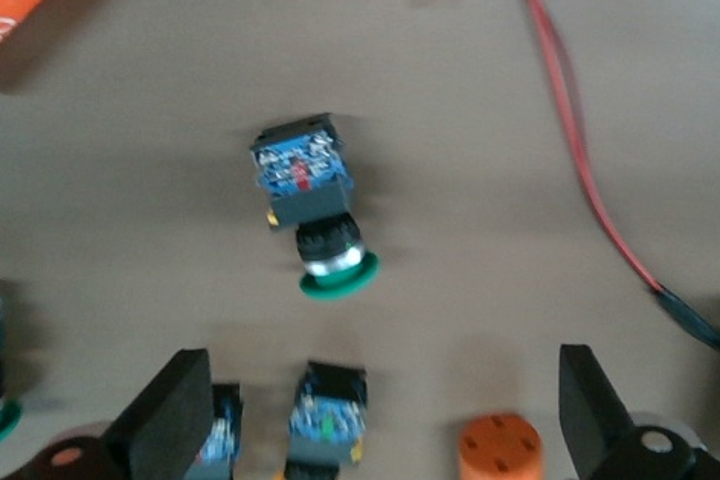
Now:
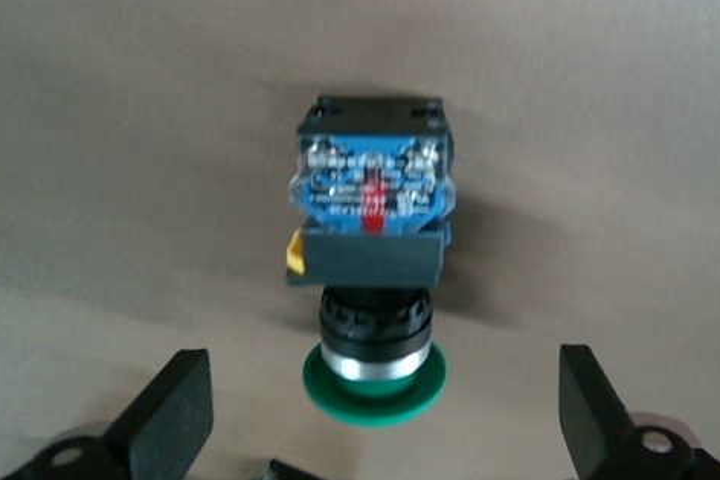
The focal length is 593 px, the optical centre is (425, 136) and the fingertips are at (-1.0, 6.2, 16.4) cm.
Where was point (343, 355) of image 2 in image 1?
[312, 261]
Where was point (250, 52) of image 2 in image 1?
[219, 118]
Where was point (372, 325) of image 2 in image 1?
[322, 241]
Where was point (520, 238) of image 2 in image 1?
[403, 177]
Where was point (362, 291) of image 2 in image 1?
[311, 224]
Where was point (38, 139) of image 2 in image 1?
[122, 197]
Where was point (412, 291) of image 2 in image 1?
[338, 216]
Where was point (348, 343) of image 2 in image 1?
[313, 255]
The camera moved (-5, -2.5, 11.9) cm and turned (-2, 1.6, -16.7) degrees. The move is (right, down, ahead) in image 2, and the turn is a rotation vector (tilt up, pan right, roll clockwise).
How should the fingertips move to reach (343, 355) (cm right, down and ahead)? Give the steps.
In image 1: (312, 261)
Lens distortion: small
Without the rotation = (312, 261) rotated by (2, -1.6, 16.7) degrees = (267, 201)
Disparity in y = 201 - 355 = -154 px
Pixels from centre = 201 - 136 = 65 px
Depth = (focal length * move down - pixels from centre * move ahead) / disparity = (593 * (-2.5) - 65 * 11.9) / (-154) = (-1482.5 - 773.5) / (-154) = -2256 / (-154) = 14.6 cm
Right of the camera = (x - centre x) * depth / focal length = (343 - 425) * 14.6 / 593 = -2.0 cm
Down from the camera = (y - centre y) * depth / focal length = (355 - 136) * 14.6 / 593 = 5.4 cm
Offset = (right, down, depth) - fingertips = (-2.0, 5.4, 14.6) - (-1.0, 6.2, 16.4) = (-1.0, -0.8, -1.8) cm
Between the fingers? yes
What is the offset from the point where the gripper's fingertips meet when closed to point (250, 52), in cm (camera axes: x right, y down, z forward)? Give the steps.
In image 1: (219, 118)
Lens distortion: small
Without the rotation = (219, 118) rotated by (2, -1.6, 16.7) degrees = (217, 36)
Disparity in x = 217 - 250 = -33 px
Pixels from centre = 217 - 425 = -208 px
Depth = (focal length * move right - pixels from centre * move ahead) / disparity = (593 * (-5) - (-208) * 11.9) / (-33) = (-2965 - (-2475.2)) / (-33) = -489.8 / (-33) = 14.8 cm
Right of the camera = (x - centre x) * depth / focal length = (250 - 425) * 14.8 / 593 = -4.4 cm
Down from the camera = (y - centre y) * depth / focal length = (52 - 136) * 14.8 / 593 = -2.1 cm
Offset = (right, down, depth) - fingertips = (-4.4, -2.1, 14.8) - (-1.0, 6.2, 16.4) = (-3.4, -8.3, -1.6) cm
Between the fingers? no
